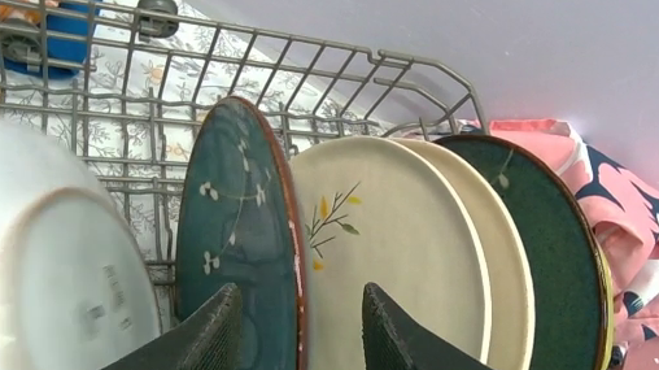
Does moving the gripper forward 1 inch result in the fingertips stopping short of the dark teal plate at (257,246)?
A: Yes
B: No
A
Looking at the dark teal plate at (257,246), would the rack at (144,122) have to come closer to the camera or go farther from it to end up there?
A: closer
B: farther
A
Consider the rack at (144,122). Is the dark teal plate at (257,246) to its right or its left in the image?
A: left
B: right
B
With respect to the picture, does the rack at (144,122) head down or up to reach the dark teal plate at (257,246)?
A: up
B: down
B
